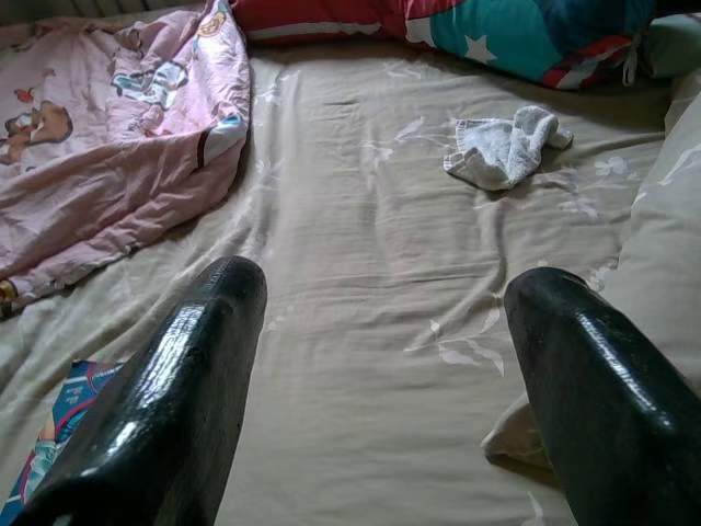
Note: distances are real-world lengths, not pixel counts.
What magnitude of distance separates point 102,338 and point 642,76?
34.31 inches

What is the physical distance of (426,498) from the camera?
0.371 m

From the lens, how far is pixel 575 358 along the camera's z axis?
73 millimetres

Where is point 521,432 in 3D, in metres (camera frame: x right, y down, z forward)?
(0.142, 0.141, 0.364)

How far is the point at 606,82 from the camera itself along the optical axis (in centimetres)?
69.7

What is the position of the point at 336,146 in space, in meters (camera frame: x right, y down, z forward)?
(-0.023, -0.191, 0.722)

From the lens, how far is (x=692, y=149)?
0.494m

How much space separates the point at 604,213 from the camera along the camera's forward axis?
1.836 feet

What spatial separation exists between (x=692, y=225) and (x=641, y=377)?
1.448ft

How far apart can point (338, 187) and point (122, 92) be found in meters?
0.536

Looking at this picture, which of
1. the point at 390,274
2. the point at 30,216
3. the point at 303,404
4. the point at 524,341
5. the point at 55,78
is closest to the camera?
the point at 524,341

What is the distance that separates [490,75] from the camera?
776 millimetres

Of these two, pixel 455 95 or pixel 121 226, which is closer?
pixel 121 226

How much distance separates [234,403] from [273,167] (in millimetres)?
663

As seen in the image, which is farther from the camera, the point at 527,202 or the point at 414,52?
the point at 414,52

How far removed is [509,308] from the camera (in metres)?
0.103

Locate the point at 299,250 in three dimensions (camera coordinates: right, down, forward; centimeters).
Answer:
(-6.8, -1.7, 58.6)

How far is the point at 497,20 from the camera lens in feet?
2.270

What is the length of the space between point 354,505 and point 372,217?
0.359 meters

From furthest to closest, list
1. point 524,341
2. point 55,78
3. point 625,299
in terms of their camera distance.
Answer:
point 55,78 → point 625,299 → point 524,341

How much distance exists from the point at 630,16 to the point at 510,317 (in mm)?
724

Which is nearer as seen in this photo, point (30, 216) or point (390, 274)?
point (390, 274)

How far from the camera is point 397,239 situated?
1.892 feet
